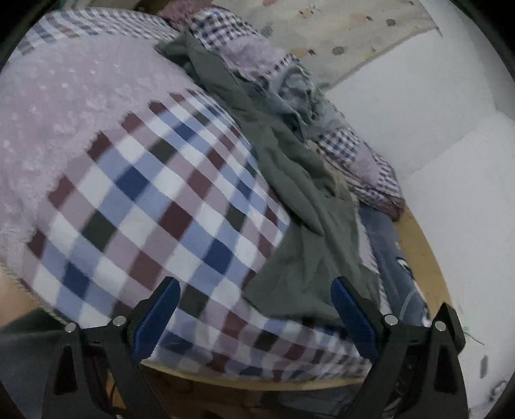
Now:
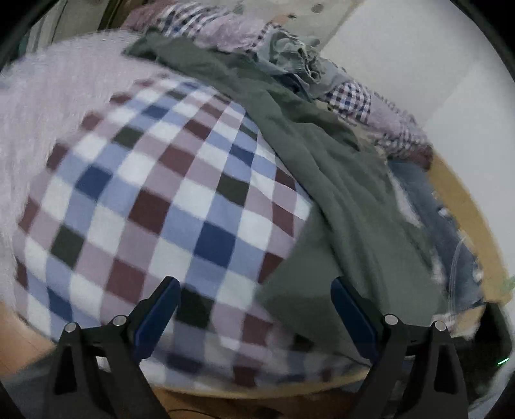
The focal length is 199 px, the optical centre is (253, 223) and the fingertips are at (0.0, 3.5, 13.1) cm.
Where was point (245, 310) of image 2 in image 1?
[230, 309]
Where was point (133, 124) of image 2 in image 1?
[166, 140]
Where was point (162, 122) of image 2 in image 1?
[189, 145]
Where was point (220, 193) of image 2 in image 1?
[226, 219]
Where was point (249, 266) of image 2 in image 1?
[238, 277]
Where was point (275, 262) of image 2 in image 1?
[255, 278]
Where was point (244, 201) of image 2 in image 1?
[241, 229]
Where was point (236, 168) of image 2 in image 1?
[239, 201]
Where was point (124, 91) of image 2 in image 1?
[159, 99]
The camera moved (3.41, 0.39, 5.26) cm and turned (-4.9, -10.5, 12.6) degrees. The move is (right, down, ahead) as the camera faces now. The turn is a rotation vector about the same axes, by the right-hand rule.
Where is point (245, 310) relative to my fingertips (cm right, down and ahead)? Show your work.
Match in image 1: (230, 309)
Lens distortion: small
Without the rotation = (230, 309) rotated by (4.9, 10.5, -12.6) degrees = (283, 289)
Disparity in x = 283 − 245 = 38 px
Pixels from centre = 283 − 253 = 30 px
Depth = (focal length × move right − pixels from centre × move ahead) / disparity = (199 × 3.41 − 30 × 5.26) / 38 = (678.59 − 157.8) / 38 = 520.79 / 38 = 13.7 cm
Right of the camera ≈ -0.6 cm
Down from the camera ≈ 6.4 cm
Offset = (right, down, depth) − fingertips = (-0.6, 6.4, 13.7) − (0.0, 3.5, 13.1) = (-0.6, 2.9, 0.6) cm
Between the fingers? no
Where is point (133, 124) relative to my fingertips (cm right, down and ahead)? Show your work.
Match in image 1: (166, 140)
Lens distortion: too large to triangulate
Depth ≈ 14.5 cm
Right of the camera ≈ -11.4 cm
Down from the camera ≈ -9.3 cm
Offset = (right, down, depth) − fingertips = (-11.4, -9.3, 14.5) − (0.0, 3.5, 13.1) = (-11.4, -12.8, 1.4) cm
Between the fingers? no
